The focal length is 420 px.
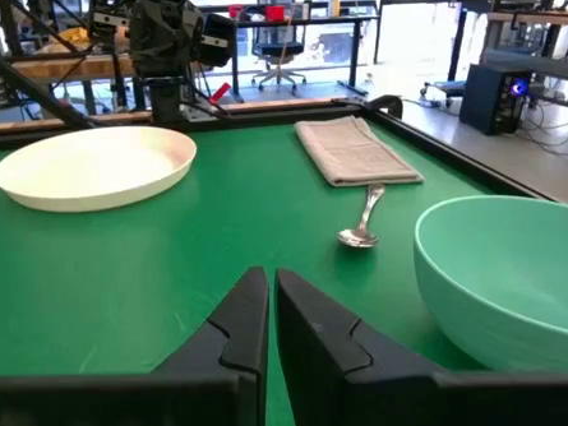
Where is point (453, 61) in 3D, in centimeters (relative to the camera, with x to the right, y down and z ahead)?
(127.2, -114.4, 329.0)

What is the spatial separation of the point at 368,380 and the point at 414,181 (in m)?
0.441

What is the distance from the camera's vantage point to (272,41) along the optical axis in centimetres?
340.5

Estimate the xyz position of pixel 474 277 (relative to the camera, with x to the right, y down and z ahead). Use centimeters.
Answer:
(12.8, 4.4, 29.6)

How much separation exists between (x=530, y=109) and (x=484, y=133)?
1.194ft

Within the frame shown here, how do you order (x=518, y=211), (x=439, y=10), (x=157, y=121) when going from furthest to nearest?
(x=439, y=10), (x=157, y=121), (x=518, y=211)

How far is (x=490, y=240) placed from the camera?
0.984 ft

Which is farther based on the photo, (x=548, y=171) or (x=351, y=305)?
(x=548, y=171)

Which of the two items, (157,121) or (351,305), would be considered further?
(157,121)

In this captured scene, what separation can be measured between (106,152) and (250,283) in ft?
1.734

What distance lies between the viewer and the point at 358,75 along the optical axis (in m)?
3.695

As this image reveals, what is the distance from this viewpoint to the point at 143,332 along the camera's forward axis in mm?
269

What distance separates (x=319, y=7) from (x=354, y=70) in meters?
0.585

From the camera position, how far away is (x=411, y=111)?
301.9cm

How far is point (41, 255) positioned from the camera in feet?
1.134

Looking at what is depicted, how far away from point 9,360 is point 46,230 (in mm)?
170

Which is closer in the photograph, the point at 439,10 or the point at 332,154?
the point at 332,154

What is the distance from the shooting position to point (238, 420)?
0.035m

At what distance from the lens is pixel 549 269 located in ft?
0.945

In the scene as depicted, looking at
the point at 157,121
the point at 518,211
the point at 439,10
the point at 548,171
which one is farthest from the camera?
the point at 439,10

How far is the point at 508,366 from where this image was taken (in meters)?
0.206

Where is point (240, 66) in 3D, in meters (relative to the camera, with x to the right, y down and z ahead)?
(-0.369, -1.219, 3.465)

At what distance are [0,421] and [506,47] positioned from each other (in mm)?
3177
